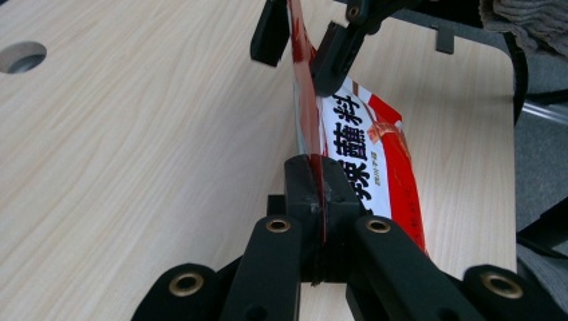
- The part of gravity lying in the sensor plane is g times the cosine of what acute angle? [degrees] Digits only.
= 62
